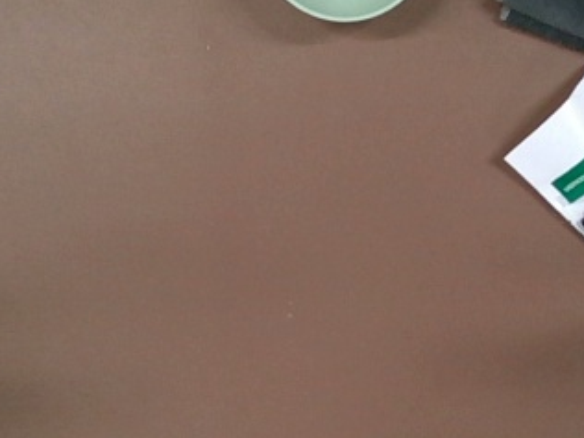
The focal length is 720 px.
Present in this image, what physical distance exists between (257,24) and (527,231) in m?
0.260

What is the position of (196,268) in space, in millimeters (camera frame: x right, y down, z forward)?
(-74, 40, 576)

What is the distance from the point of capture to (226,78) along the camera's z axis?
55.2 centimetres

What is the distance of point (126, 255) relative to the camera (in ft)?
1.900

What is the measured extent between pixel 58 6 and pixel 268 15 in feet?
0.510

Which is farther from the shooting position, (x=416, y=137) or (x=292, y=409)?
(x=292, y=409)

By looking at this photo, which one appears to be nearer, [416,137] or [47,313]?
[416,137]

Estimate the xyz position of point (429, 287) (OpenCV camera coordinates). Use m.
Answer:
(0.110, 0.055, 0.563)

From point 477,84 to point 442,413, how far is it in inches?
10.51

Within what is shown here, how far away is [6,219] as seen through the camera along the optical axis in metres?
0.582

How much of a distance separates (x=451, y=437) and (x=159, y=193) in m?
0.310

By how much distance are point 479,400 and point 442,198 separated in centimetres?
17.1

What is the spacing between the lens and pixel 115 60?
1.827ft

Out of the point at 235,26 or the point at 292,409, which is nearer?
the point at 235,26

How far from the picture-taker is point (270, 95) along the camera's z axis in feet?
1.809

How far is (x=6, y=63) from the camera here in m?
0.564

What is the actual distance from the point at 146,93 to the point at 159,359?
21.1 cm

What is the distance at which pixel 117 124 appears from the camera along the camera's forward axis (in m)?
0.564

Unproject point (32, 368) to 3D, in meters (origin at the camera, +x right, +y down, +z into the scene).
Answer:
(-0.212, 0.124, 0.600)

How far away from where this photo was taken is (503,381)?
570 millimetres

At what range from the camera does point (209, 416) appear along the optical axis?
59.4cm
